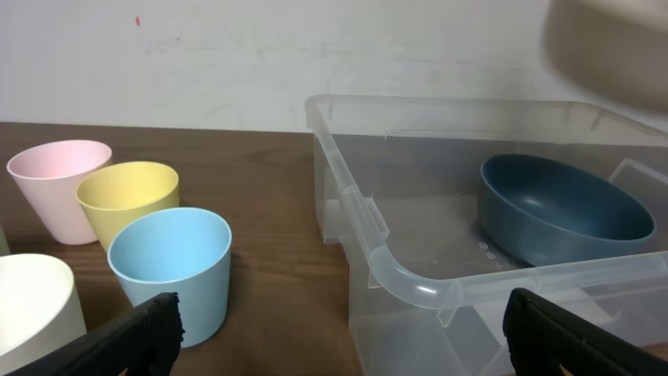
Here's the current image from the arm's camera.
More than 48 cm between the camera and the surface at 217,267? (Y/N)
N
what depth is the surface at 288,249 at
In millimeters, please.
356 mm
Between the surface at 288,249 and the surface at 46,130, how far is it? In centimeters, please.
47.6 cm
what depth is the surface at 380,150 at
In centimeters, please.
41.2 cm
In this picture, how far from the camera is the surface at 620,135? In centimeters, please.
40.5 cm
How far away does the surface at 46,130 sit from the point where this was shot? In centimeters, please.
53.5 cm
